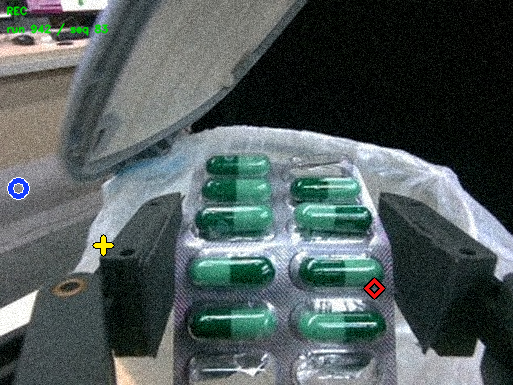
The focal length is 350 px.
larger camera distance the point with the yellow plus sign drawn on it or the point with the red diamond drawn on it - the point with the yellow plus sign drawn on it
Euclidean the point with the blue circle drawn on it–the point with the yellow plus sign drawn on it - 194.6 cm
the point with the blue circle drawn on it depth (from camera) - 176.2 cm
